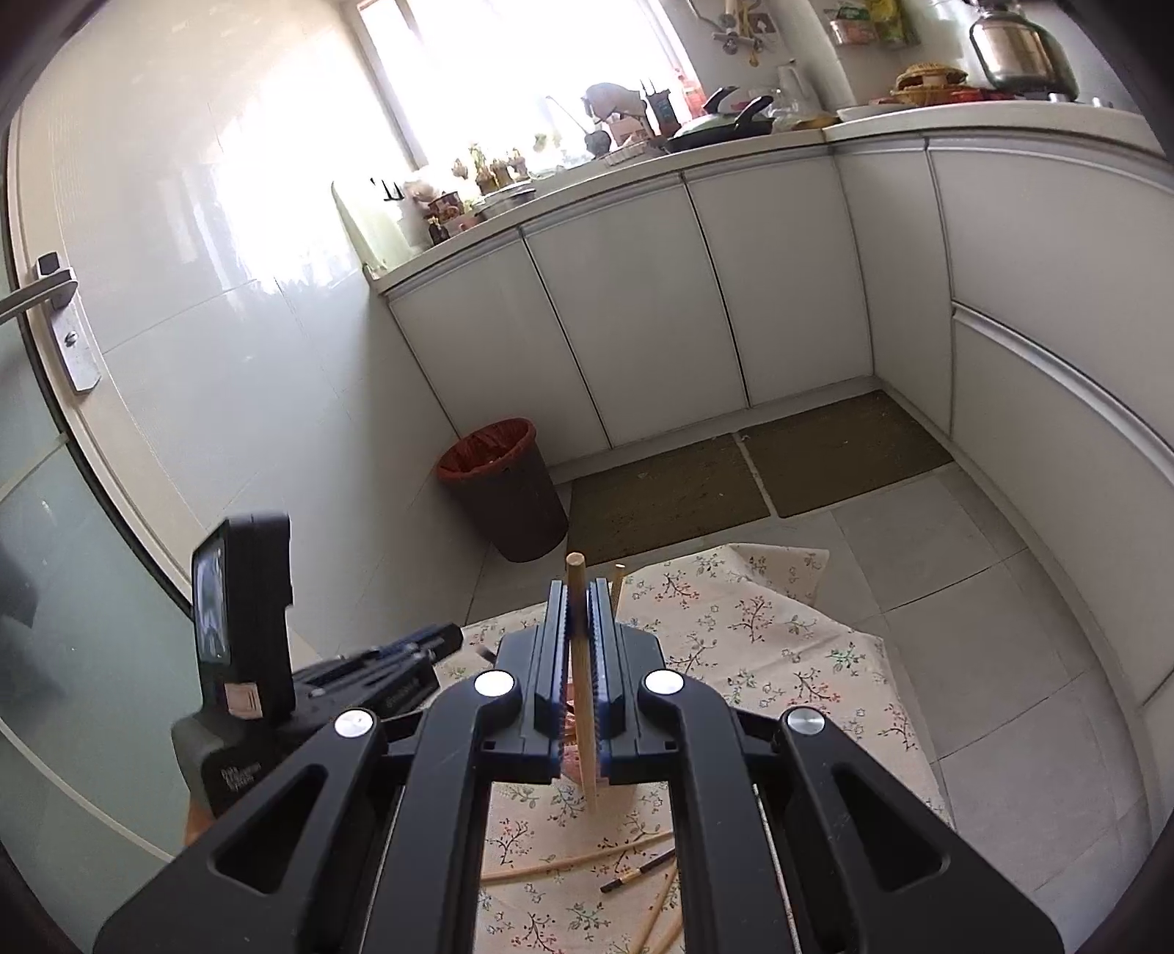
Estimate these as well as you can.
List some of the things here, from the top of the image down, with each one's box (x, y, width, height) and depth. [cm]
- black frying pan: [666, 86, 107, 67]; 85.3 cm
- brown floor mat: [743, 391, 209, 126]; 102.5 cm
- black trash can: [436, 418, 132, 144]; 98.9 cm
- brown floor mat: [568, 434, 200, 131]; 112.8 cm

